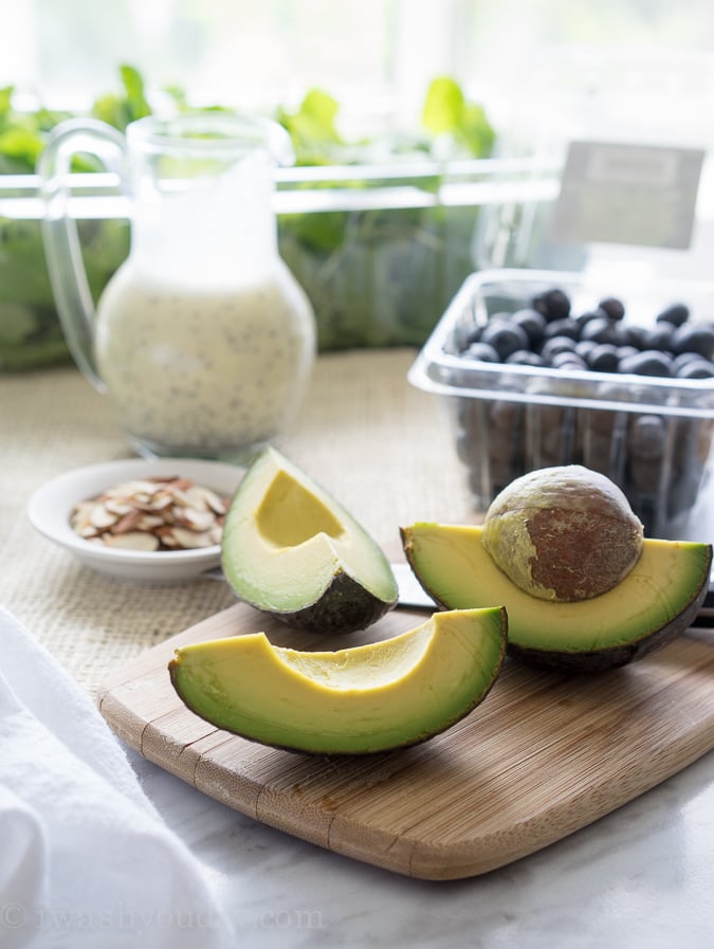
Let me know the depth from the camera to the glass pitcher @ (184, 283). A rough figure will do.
91 centimetres

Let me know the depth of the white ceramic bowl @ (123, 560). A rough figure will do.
82 centimetres

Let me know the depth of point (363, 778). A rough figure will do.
68 centimetres

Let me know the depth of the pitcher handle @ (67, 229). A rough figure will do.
95 centimetres

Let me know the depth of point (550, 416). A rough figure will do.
85 centimetres

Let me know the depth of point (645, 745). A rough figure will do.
71 centimetres

